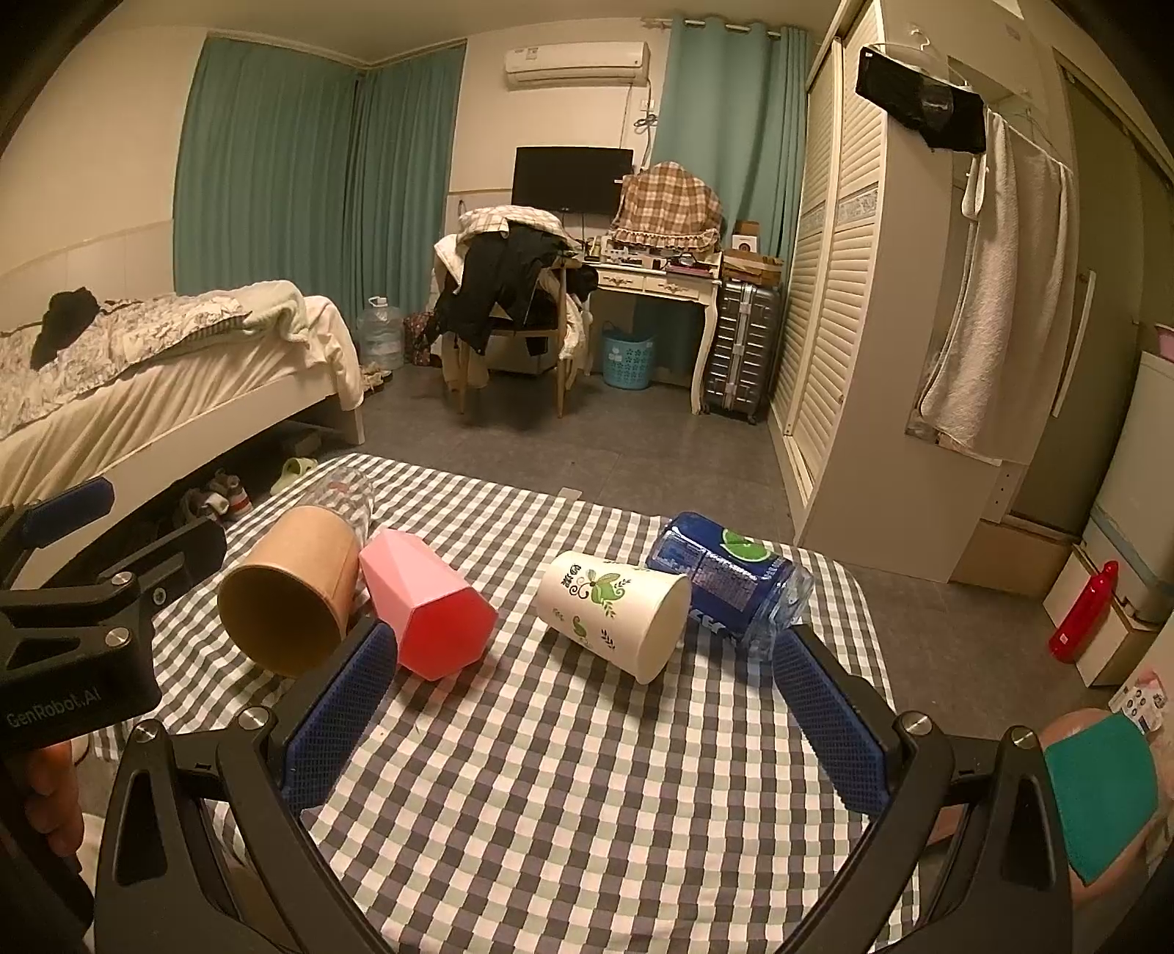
### If you scanned the image starting at its right edge, which would you reach last, the brown paper cup near (283, 604) or the white printed cup near (629, 614)?
the brown paper cup

### To make the brown paper cup near (283, 604) bump the white printed cup near (629, 614) by a sideways shove, should the shove go rightward or leftward, as the camera sees it?
rightward

